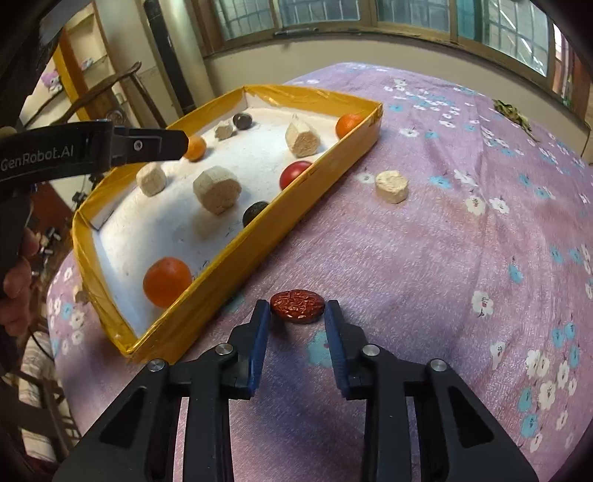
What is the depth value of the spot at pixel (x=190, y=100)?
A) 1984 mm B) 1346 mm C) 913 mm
B
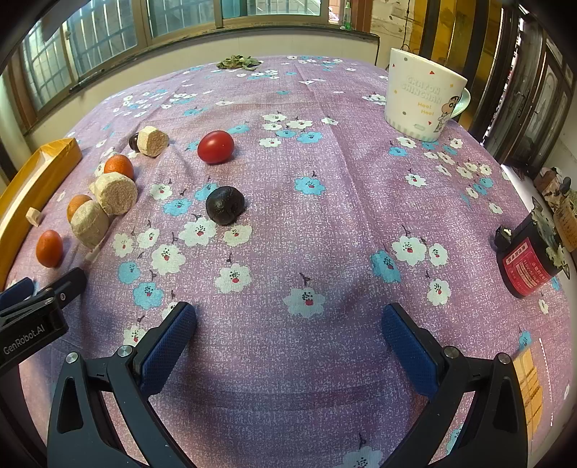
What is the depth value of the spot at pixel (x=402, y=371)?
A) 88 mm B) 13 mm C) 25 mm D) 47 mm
A
